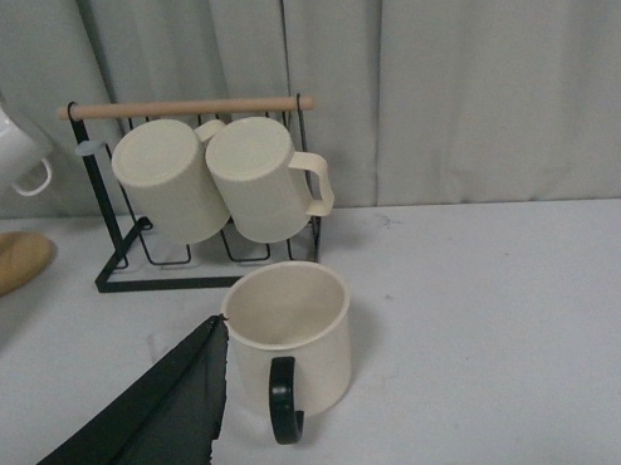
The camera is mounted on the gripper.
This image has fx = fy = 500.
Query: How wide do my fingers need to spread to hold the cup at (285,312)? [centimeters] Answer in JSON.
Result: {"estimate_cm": 8.1}
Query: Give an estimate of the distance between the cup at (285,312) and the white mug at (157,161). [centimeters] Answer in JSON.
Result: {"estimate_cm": 16.9}
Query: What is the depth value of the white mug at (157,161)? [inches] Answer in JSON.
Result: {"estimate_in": 16.7}
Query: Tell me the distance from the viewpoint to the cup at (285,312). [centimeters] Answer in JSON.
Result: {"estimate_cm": 43.6}
